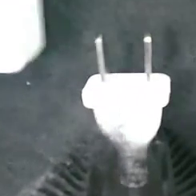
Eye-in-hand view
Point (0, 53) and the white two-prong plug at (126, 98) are 3.6 cm apart.
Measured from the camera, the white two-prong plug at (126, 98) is 10.5 cm away.
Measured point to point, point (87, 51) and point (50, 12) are 1.6 cm apart.
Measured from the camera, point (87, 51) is 11.5 cm away.
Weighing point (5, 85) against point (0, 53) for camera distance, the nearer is point (0, 53).
